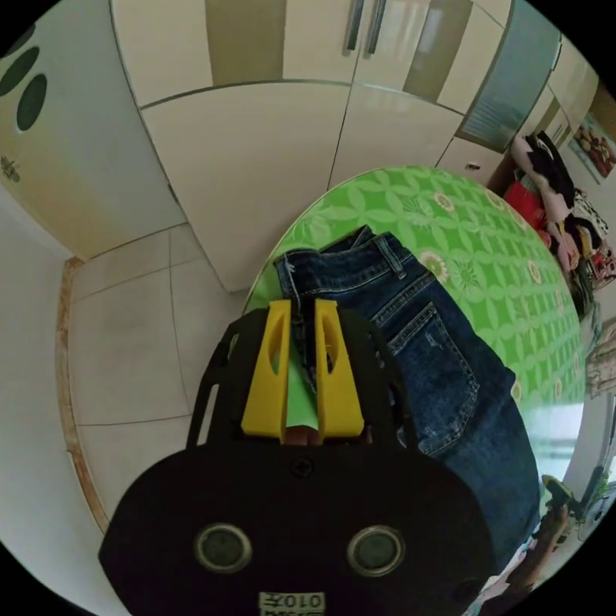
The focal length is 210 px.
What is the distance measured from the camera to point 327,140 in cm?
58.1

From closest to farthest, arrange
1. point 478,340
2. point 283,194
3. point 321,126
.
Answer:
point 478,340 → point 321,126 → point 283,194

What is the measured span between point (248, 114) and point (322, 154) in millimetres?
297

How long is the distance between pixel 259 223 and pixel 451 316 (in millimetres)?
814

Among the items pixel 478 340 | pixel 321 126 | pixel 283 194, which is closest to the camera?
pixel 478 340

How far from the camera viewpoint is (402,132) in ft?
1.96

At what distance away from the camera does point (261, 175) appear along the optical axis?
65.0 centimetres

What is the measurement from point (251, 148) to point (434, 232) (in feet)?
1.87

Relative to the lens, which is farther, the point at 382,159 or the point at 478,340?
the point at 382,159

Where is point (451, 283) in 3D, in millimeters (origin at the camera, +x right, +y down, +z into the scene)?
(305, -50, 398)

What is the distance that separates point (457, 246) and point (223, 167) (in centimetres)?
70.8

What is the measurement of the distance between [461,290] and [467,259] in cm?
10.1

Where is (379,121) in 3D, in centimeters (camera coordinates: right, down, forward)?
(25.6, -62.6, 54.1)

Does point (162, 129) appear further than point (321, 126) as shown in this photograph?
No

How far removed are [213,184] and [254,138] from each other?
0.719 feet

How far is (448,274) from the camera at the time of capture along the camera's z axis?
40.4 centimetres

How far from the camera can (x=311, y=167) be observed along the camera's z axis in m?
0.68

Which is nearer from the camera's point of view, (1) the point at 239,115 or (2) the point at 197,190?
(1) the point at 239,115

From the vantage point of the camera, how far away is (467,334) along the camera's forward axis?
353 mm

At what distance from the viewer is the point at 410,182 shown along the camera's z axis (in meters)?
0.49

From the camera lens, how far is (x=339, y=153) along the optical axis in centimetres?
64.5

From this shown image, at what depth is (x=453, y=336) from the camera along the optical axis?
0.35 m

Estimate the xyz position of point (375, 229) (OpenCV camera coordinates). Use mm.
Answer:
(139, -160, 412)
